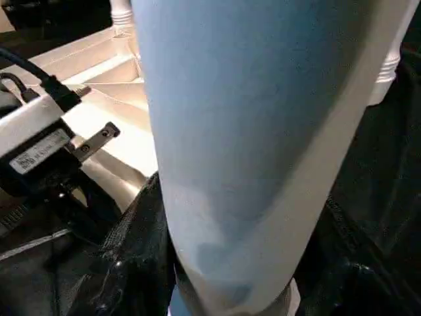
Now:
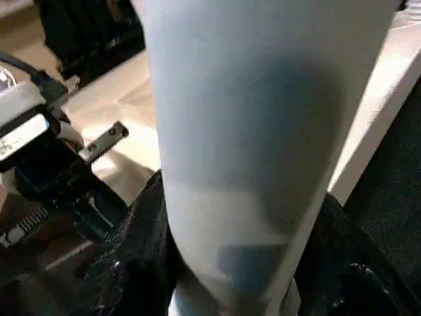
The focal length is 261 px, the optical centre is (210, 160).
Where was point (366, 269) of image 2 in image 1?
on the gripper
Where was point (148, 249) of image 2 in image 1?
on the gripper
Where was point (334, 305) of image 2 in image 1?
on the gripper
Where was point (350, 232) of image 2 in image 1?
on the gripper
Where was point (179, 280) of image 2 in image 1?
on the gripper
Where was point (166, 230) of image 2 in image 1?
on the gripper
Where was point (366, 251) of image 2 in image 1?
on the gripper
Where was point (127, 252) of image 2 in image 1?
on the gripper
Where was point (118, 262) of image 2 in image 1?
on the gripper
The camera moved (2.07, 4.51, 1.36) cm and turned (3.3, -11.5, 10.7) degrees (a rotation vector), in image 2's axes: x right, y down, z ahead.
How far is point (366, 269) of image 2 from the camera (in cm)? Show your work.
Same point in image 1: it moves with the camera, so can't triangulate
Depth by eye ≈ 5.9 cm
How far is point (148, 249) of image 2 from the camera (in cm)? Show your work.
Same point in image 1: it moves with the camera, so can't triangulate
Depth by eye ≈ 6.3 cm
